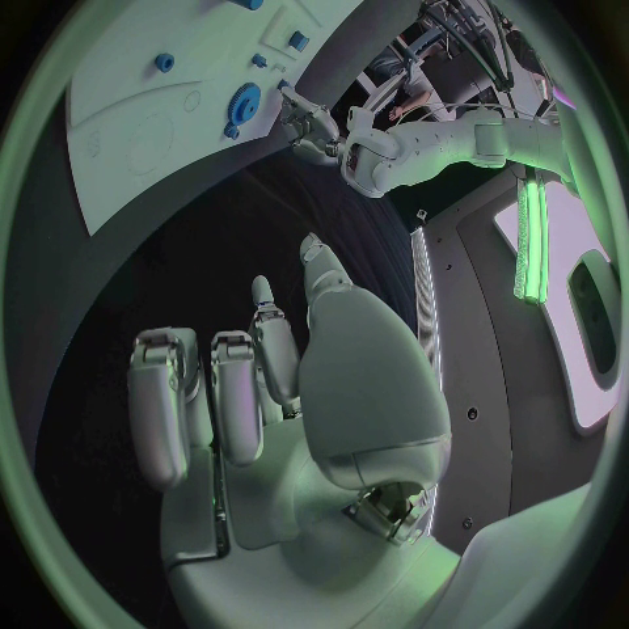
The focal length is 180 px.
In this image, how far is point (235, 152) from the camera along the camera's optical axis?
28.8 centimetres

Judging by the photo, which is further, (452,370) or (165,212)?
(452,370)

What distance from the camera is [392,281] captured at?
157.8 cm

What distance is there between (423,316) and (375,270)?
78.4 centimetres

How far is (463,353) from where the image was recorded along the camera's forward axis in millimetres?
1125

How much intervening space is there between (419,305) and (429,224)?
1.429 metres

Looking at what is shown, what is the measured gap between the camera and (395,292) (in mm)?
1552

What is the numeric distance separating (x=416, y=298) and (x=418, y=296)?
3.9 centimetres

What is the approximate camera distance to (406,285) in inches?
71.12

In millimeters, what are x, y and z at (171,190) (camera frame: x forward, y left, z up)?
(196, 213, 153)

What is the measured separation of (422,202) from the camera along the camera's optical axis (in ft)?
7.533

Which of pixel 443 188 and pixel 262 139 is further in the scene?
pixel 443 188

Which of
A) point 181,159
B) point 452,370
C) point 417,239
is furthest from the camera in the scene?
point 417,239

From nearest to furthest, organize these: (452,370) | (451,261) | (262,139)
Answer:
1. (262,139)
2. (452,370)
3. (451,261)

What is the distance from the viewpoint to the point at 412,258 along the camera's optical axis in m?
2.276

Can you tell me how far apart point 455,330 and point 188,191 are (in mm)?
1880

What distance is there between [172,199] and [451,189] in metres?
3.339

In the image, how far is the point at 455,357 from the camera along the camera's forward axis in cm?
117.2

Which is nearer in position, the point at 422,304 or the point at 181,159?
the point at 181,159

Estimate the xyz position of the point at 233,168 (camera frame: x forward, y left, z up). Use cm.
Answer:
(32.8, 17.2, 26.6)

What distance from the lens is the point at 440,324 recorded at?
1441 millimetres

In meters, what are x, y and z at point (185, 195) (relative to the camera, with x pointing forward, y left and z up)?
(0.239, 0.219, 0.168)

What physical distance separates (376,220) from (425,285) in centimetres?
86.8
